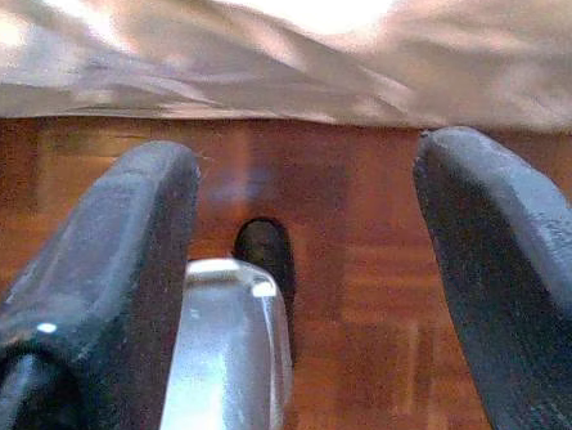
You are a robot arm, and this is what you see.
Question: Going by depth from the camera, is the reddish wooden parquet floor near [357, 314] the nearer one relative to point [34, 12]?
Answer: no

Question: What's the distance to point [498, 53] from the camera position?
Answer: 0.331 m

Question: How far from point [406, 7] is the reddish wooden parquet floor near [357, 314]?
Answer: 0.502 m

